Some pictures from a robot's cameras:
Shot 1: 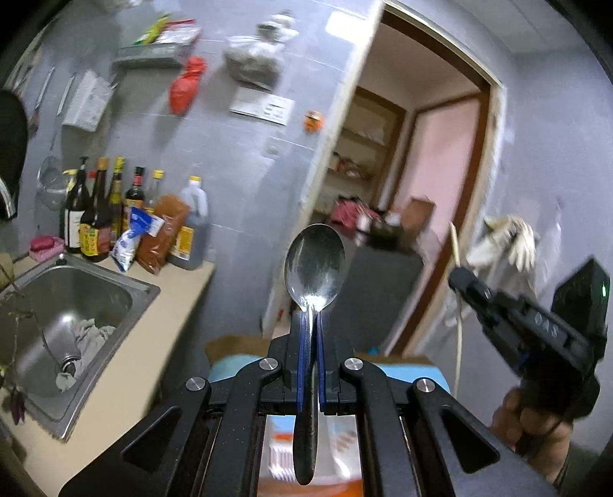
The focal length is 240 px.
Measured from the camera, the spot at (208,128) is five hundred seventy millimetres away.
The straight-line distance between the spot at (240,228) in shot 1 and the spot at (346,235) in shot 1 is eight hundred twenty-one millimetres.
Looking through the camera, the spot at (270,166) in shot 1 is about six hundred forty-three millimetres away.
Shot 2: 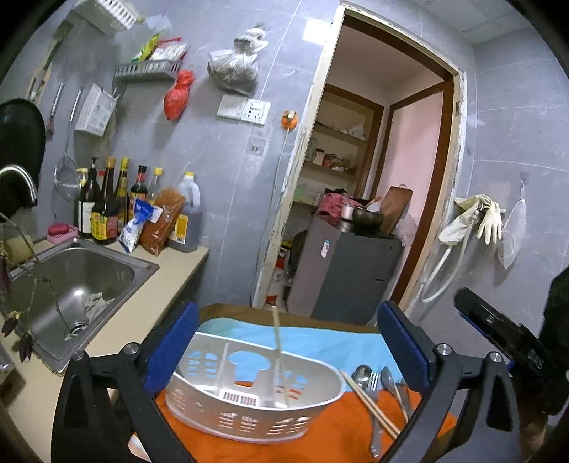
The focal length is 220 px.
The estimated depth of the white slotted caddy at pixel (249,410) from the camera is one hundred forty-three millimetres.
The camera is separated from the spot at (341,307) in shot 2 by one thousand three hundred twenty-five millimetres.
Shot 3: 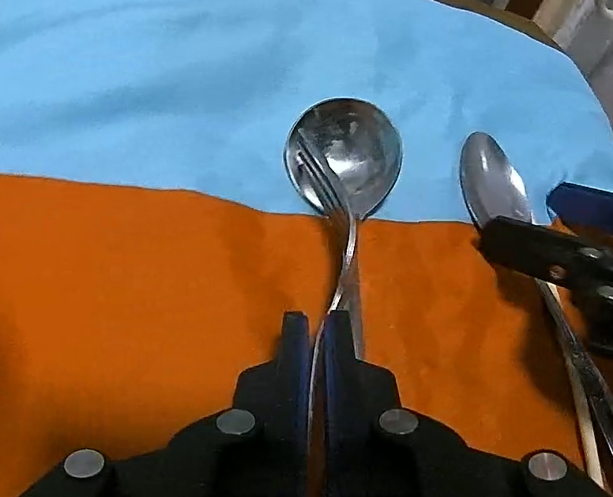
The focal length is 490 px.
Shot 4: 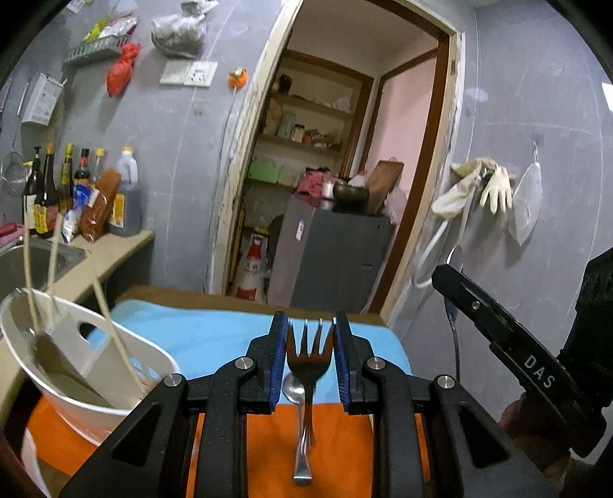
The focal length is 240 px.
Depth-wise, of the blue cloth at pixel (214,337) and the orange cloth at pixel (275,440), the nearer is the orange cloth.
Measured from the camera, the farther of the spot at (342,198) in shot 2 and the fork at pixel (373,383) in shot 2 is the spot at (342,198) in shot 2.
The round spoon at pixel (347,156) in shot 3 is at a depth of one hundred seventy-seven millimetres.
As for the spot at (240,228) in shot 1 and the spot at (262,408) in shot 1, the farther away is the spot at (240,228) in shot 1.
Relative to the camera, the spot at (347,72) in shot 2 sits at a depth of one thousand six hundred thirty-nine millimetres.
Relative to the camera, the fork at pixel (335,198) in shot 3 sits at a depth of one hundred seventy-one millimetres.
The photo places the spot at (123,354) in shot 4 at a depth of one hundred twenty-two millimetres.
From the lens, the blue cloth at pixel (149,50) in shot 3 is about one hundred seventy-six millimetres away.
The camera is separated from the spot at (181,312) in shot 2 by ninety-four millimetres.
